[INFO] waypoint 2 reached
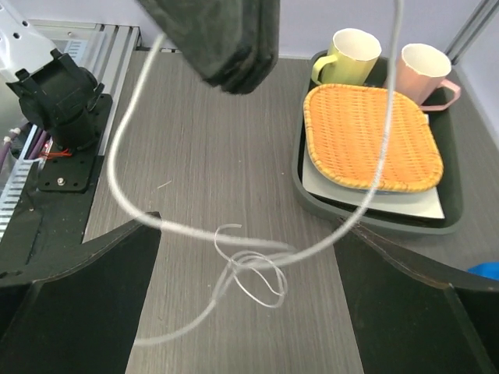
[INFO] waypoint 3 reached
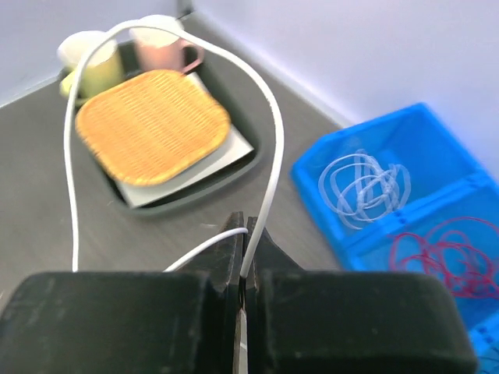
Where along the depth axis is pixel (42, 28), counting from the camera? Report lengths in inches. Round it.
Approximately 23 inches.
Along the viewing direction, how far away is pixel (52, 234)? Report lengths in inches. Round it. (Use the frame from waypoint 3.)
Approximately 18 inches.
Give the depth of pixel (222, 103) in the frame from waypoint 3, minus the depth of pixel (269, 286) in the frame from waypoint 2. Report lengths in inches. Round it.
5 inches.
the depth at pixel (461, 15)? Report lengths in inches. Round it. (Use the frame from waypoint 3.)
Approximately 15 inches.
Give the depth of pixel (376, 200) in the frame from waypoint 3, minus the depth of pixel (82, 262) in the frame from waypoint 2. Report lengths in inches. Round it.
17 inches.
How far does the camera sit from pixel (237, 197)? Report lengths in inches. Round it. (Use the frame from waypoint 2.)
Approximately 18 inches.
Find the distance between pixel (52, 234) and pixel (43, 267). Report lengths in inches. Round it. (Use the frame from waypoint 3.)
Approximately 2 inches.
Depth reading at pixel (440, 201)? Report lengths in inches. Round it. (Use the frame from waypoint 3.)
Approximately 16 inches.
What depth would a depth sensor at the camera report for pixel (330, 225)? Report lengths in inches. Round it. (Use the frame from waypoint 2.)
Approximately 18 inches.
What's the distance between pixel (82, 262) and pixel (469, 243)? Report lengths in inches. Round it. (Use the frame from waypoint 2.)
Approximately 21 inches.
